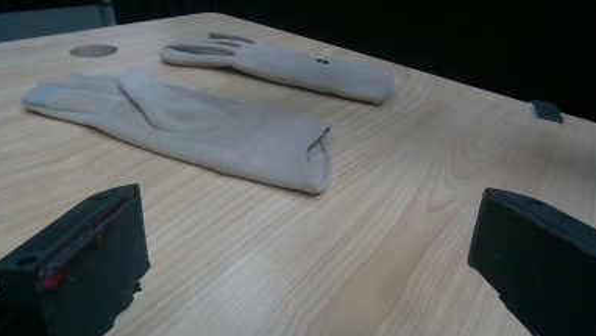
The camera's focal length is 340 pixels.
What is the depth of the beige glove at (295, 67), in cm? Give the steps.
Physical size ≈ 23.6 cm
Endpoints: (172, 43), (391, 87)
Size in the image = √((391 - 172)² + (87 - 43)²) = 223 px
Depth = focal length × physical size / size in the image = 340 × 23.6 / 223 = 36.0 cm
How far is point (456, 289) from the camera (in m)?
0.157
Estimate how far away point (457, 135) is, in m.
0.278
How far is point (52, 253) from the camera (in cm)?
6.0
